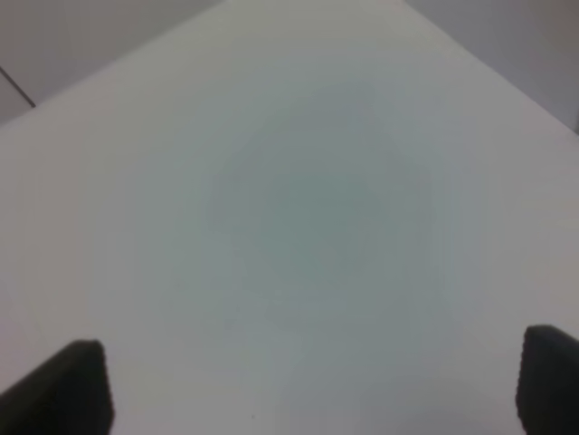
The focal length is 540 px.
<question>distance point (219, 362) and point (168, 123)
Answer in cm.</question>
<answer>28.7 centimetres</answer>
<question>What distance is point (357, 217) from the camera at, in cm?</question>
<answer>45.4 centimetres</answer>
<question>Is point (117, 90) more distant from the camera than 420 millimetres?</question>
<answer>yes</answer>
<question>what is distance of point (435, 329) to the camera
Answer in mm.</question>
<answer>382 millimetres</answer>
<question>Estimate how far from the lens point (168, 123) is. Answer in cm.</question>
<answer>58.7 centimetres</answer>
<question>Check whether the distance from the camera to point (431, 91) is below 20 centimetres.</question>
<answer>no</answer>
